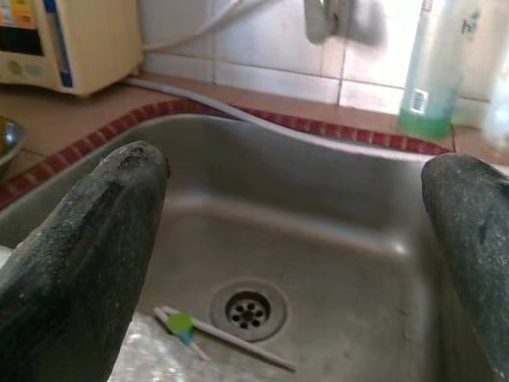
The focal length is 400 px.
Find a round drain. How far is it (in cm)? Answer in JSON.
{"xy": [248, 310], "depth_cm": 45.7}
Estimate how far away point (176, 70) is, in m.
0.626
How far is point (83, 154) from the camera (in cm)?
43.3
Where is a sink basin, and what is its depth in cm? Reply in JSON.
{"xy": [296, 245], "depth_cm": 53.1}
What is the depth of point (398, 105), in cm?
53.3
